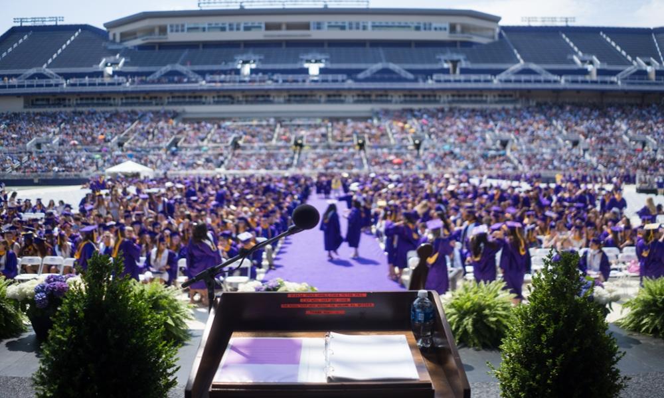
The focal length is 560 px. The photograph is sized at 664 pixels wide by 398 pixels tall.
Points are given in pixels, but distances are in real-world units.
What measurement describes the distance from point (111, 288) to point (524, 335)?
7.90 ft

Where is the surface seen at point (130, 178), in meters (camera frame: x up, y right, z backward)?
(1.14, -11.32, -31.64)

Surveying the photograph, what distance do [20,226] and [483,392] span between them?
1183cm

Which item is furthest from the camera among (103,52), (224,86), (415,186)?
(103,52)

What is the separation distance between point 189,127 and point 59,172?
48.6ft

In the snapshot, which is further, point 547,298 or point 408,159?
point 408,159

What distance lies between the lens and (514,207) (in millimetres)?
17125

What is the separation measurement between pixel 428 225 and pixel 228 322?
281 inches

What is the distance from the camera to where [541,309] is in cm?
330

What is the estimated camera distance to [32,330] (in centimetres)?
656

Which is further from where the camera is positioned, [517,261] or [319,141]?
[319,141]

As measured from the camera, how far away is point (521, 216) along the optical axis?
14742 millimetres

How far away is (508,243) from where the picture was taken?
8.66 meters

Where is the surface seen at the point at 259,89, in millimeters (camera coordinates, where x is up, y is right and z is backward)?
(10799, -7188, -55688)

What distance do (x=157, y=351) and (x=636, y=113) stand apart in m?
60.0

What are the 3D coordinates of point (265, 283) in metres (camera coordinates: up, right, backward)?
(-0.96, -0.75, -6.37)

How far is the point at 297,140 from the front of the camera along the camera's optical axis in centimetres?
4644

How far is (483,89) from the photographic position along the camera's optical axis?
5588 cm

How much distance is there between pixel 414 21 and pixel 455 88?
14712 mm

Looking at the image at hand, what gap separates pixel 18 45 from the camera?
65562 millimetres

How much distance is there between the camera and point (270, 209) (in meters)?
15.4

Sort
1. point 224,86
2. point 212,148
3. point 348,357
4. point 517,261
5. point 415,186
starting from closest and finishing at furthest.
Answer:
1. point 348,357
2. point 517,261
3. point 415,186
4. point 212,148
5. point 224,86

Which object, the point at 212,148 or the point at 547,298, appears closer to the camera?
the point at 547,298
